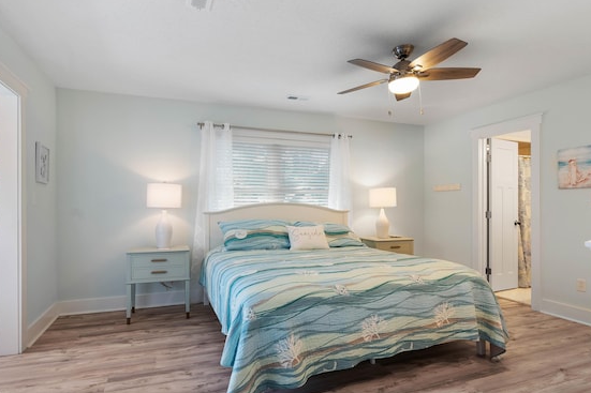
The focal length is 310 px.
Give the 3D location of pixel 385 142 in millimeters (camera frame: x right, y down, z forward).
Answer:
(1325, -798, 4771)

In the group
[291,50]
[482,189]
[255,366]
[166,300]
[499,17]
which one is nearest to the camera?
[255,366]

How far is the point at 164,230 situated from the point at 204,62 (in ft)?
5.76

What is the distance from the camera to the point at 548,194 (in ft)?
11.5

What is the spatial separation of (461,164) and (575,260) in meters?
1.66

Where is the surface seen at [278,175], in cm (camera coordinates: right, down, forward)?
(-24, -28, 410)

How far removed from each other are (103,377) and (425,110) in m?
4.42

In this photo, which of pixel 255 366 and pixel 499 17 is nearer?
pixel 255 366

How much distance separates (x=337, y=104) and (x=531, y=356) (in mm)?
3048

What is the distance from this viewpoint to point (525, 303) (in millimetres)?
3846

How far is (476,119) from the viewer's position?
4.26 metres

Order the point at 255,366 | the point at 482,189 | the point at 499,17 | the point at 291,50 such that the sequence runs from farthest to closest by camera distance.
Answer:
1. the point at 482,189
2. the point at 291,50
3. the point at 499,17
4. the point at 255,366

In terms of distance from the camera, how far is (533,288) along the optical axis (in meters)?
3.63

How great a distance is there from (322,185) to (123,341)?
2870 mm

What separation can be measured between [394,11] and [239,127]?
2264 millimetres

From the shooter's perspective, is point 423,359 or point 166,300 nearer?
point 423,359

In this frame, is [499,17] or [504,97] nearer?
[499,17]

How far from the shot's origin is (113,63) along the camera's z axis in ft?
8.88

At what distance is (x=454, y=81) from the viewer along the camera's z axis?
130 inches

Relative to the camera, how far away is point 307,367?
1.80m

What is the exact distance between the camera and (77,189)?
3.27 metres

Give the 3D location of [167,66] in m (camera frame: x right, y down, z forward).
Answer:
(-1.17, -1.18, 2.80)

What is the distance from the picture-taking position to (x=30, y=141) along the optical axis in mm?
2534
